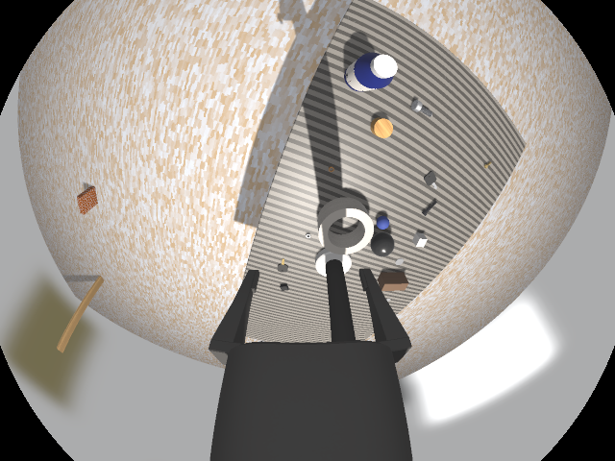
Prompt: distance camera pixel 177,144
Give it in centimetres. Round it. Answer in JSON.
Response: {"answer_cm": 100}

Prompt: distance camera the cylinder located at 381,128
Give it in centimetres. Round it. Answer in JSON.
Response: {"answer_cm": 31}

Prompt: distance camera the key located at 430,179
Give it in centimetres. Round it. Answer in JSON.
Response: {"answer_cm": 38}

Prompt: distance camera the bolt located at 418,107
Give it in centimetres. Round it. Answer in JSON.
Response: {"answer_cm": 28}

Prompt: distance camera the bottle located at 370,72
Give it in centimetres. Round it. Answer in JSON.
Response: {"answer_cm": 19}

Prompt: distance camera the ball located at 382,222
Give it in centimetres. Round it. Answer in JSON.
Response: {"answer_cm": 41}

